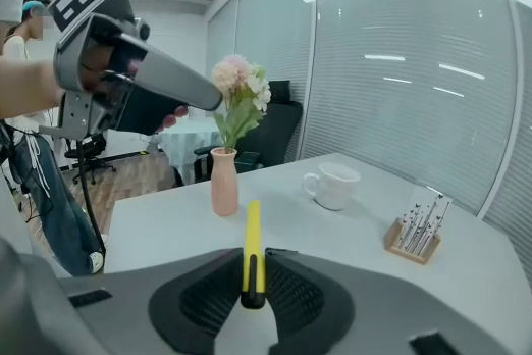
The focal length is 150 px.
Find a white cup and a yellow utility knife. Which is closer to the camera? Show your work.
White cup: at (331, 187), depth ≈ 32.3 cm
Yellow utility knife: at (253, 296), depth ≈ 9.1 cm
Comparison: 9.1 < 32.3
Answer: yellow utility knife
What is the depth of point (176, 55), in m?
2.16
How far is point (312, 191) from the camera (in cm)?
40.5
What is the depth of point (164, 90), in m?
0.11
